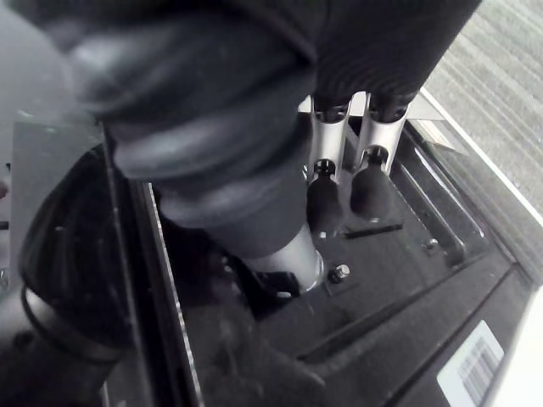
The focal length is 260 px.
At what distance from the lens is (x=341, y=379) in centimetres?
7.2

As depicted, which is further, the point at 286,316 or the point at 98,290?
the point at 286,316

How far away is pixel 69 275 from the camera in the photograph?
0.064 metres

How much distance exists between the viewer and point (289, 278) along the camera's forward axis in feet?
0.274

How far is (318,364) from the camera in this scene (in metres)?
0.075

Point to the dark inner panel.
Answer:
(399, 281)

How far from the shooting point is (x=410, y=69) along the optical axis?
2.93 inches

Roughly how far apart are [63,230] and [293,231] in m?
0.063

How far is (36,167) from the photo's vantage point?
9.4 centimetres

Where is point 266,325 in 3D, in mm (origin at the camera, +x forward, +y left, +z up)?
(83, -1, -36)

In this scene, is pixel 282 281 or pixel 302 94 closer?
pixel 302 94

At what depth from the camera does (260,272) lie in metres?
0.078

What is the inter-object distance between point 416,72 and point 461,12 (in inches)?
0.68

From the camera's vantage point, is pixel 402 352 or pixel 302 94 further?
pixel 402 352

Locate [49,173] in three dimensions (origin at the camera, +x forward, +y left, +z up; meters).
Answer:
(0.093, 0.079, 0.015)

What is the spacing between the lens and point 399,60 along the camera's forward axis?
65 millimetres

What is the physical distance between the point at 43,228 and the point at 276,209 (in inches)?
2.45
